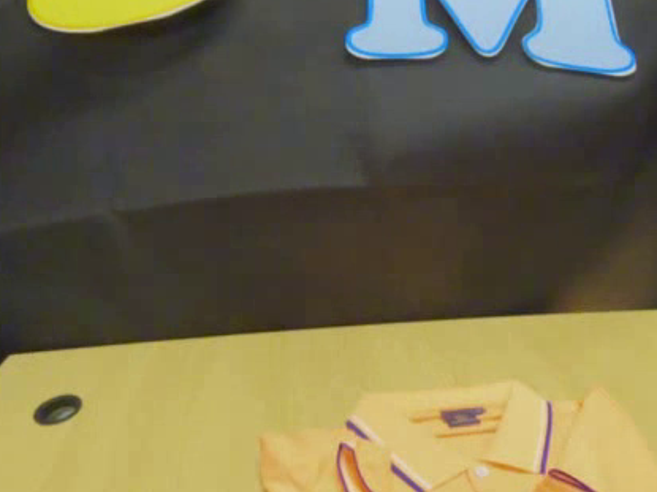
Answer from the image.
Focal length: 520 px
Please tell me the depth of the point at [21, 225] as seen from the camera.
About 59.5 cm.
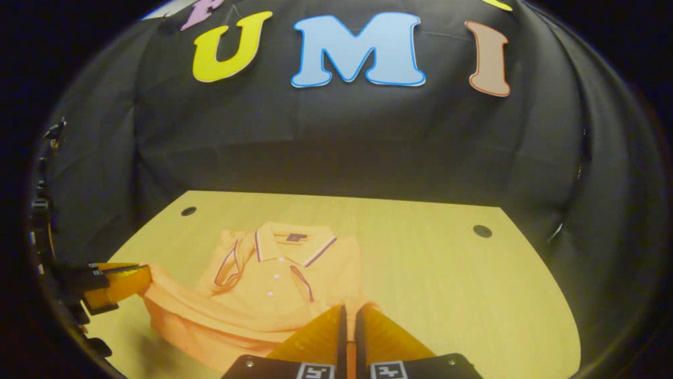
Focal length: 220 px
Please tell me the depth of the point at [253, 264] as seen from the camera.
About 34.9 cm.
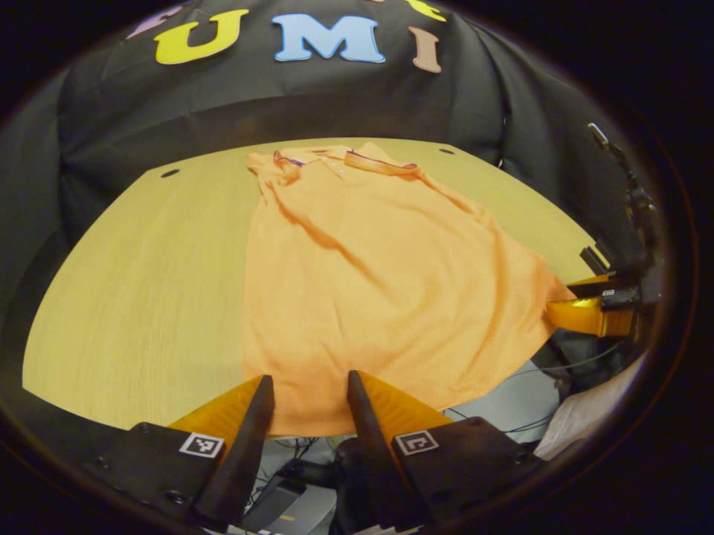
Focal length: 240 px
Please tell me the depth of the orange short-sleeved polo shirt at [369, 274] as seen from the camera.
About 22.3 cm.
